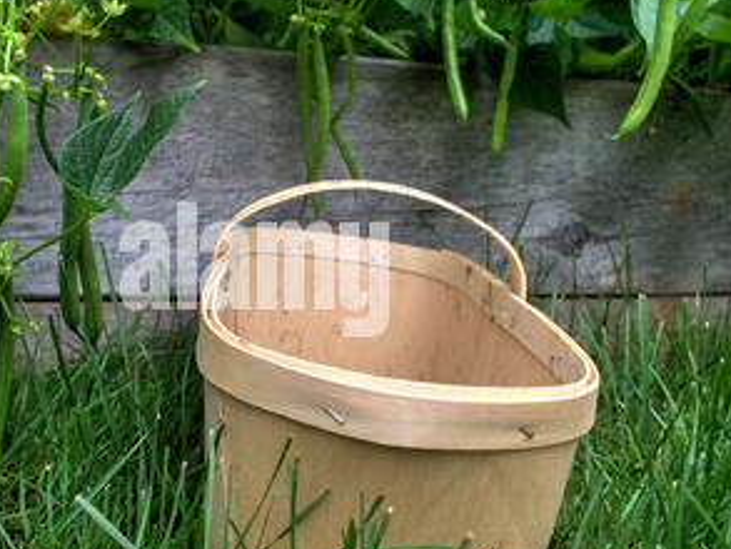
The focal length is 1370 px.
[request] Is the bean plant leaf @ x=116, y=148 farther from the camera than the basket handle, or is it the other way around?
[reply] the basket handle
[request] Roughly how far is the wooden basket @ x=382, y=422 from the bean plant leaf @ x=116, y=148 in the actual scene (inches)?
[reply] 8in
[request] Estimate depth: the wooden basket. Answer in inches.
[reply] 26in
[request] What is the true length of the bean plant leaf @ x=116, y=148, not its size in pixels (inches)?
[reply] 3in
